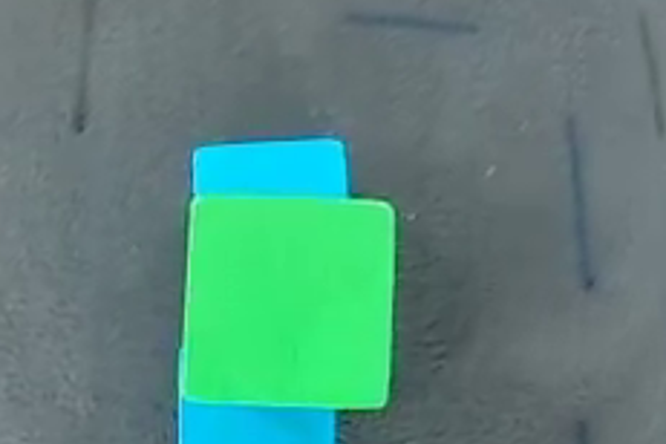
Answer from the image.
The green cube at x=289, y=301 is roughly 2.9 centimetres across.
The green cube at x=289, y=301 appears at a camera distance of 8.6 centimetres.
